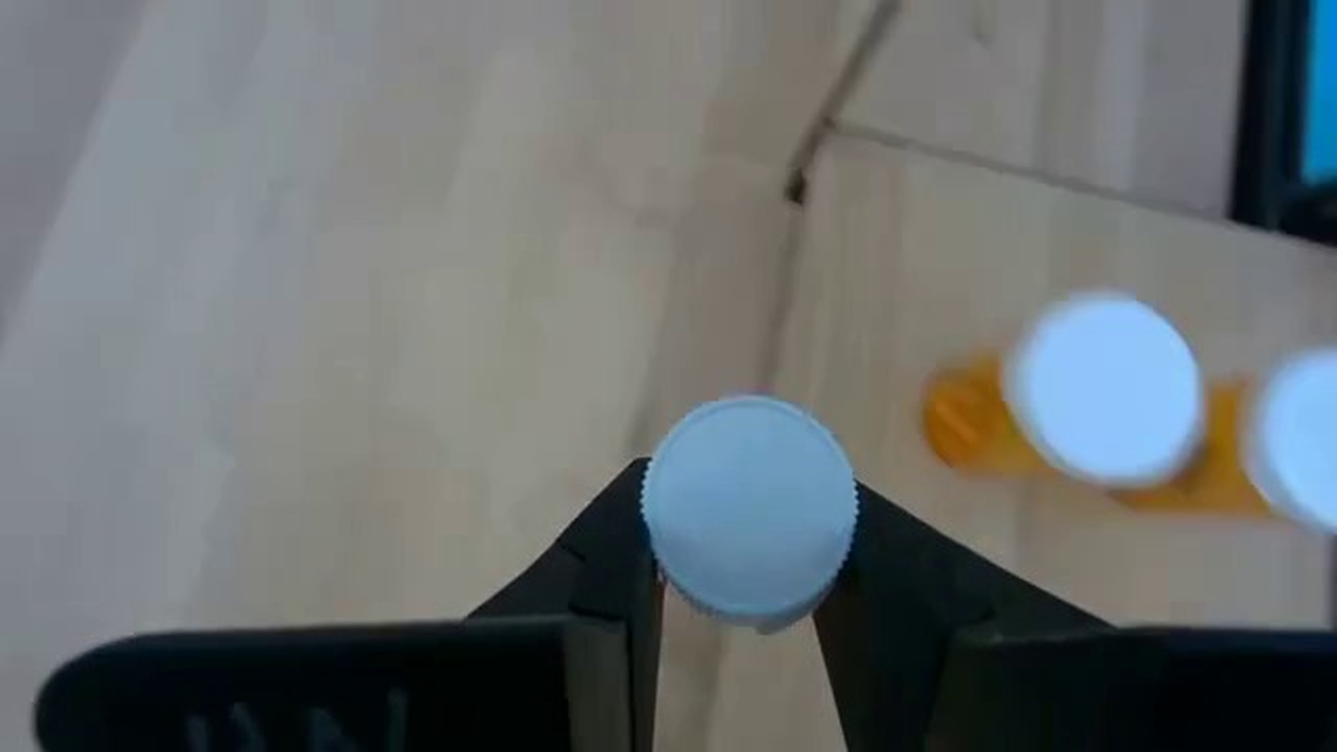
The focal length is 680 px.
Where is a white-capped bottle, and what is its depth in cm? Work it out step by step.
Location: (748, 508)
Endpoints: (696, 606), (800, 410)
Apparent span = √((800 - 696)² + (606 - 410)²) = 222 px
Actual span ≈ 2.7 cm
Distance from the camera = focal length · actual span / apparent span = 680 · 2.7 / 222 = 8.3 cm
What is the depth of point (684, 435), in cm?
8.5
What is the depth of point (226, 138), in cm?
27.0
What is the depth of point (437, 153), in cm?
27.6
